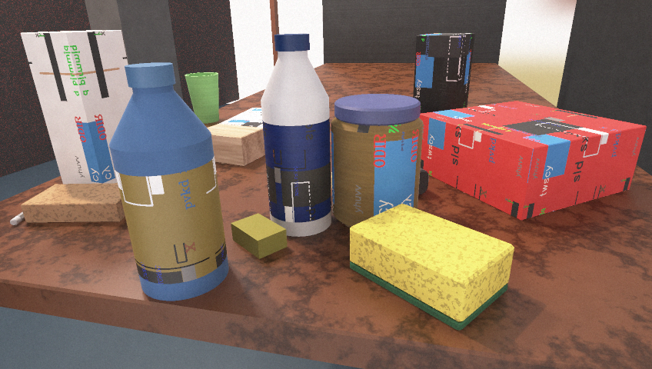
The distance of the sponge at [431, 262] from the bottle at [297, 141] is about 154 millimeters.
Seen from the camera, pixel [260, 147] lies at a depth of 610 millimeters.
Pixel [296, 296] lies at roughly 304 millimeters from the camera.
The distance from the camera to the block at [259, 235] is 355 millimeters.
